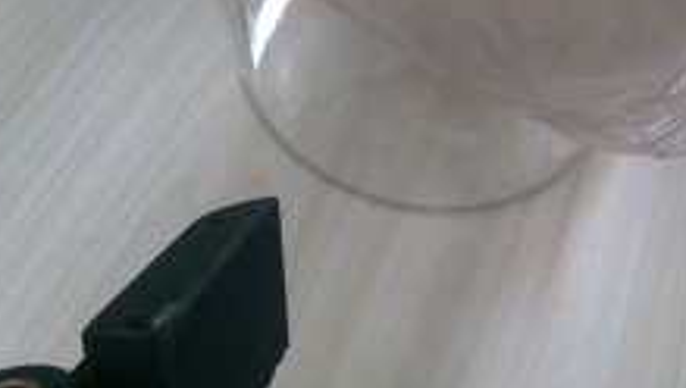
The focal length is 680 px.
Can you tell how far the spot at pixel (502, 317) is from the camera? Answer in a sentence.
=> It's about 8 inches away.
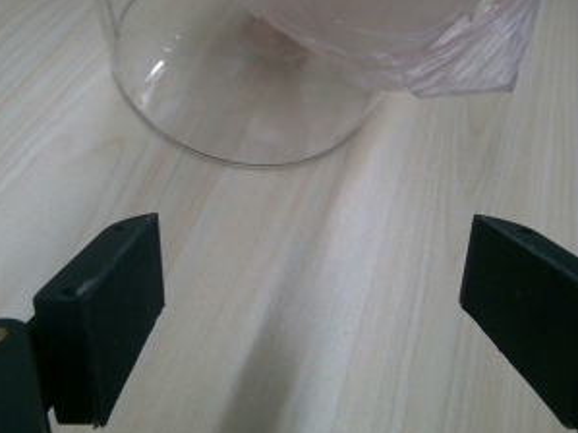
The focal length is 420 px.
Can you tell how far the spot at pixel (503, 304) is from the camera? Answer in a sentence.
=> It's about 3 inches away.
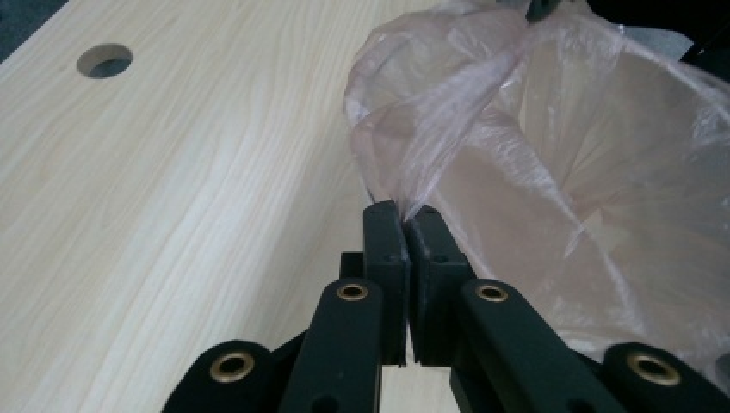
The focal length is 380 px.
Can you tell how far the spot at pixel (191, 271) is from the camera? Answer in a sentence.
=> It's about 11 inches away.
